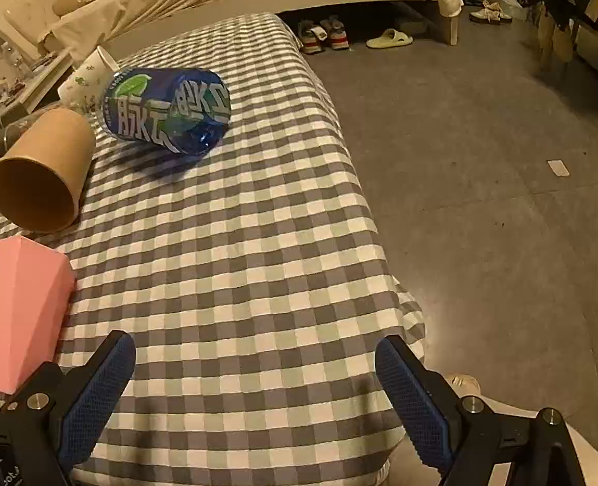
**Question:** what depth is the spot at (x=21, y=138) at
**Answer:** Roughly 17.9cm from the viewpoint.

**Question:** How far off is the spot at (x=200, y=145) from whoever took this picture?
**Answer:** Maybe 22.3cm.

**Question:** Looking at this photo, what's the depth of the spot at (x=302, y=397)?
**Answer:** I'd estimate 13.3cm.

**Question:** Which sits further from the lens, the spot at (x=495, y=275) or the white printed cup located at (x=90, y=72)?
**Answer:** Probably the spot at (x=495, y=275).

